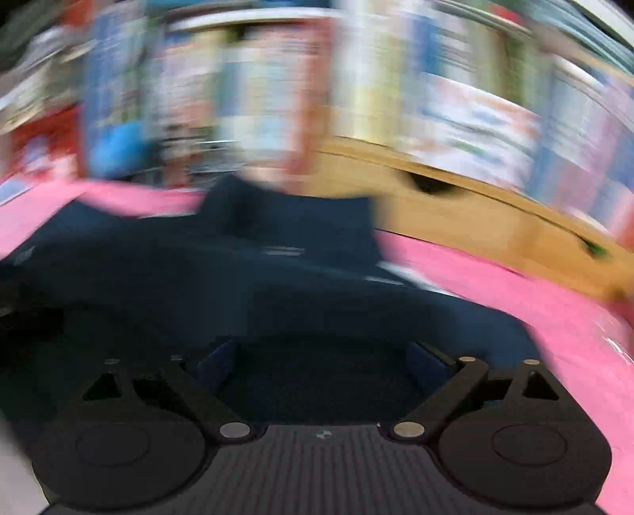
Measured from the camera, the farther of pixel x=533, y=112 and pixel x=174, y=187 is pixel x=174, y=187.
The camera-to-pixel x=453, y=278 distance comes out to 9.7 inches.
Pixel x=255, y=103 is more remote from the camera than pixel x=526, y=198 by 1.7 inches.
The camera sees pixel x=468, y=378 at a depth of 3.0 inches.
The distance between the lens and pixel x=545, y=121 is 8.9 inches.
